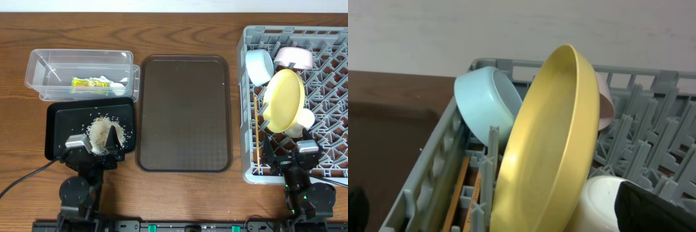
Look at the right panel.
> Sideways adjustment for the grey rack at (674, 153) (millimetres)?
280 millimetres right to line up with the grey rack at (674, 153).
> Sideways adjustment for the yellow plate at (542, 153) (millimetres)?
55 millimetres right to line up with the yellow plate at (542, 153).
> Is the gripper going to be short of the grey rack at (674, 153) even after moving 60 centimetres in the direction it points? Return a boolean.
false
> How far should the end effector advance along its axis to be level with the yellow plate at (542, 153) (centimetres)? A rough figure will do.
14 centimetres.
